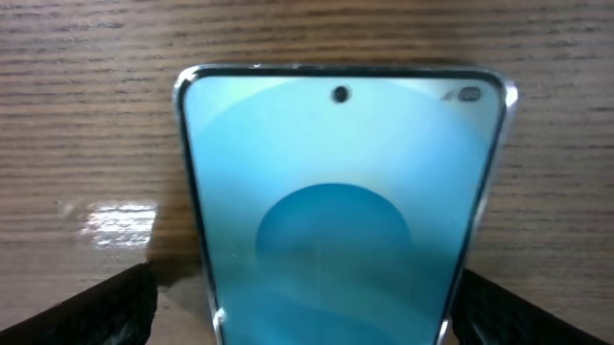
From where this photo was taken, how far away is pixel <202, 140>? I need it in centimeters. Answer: Estimated at 7.4 cm.
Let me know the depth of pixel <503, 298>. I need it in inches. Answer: About 2.9 in from the camera.
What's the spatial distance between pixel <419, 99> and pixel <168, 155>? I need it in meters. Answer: My estimate is 0.064 m.
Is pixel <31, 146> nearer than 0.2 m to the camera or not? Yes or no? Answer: yes
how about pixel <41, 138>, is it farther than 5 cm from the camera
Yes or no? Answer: yes
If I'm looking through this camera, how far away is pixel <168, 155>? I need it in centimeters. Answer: 8.2 cm or so.
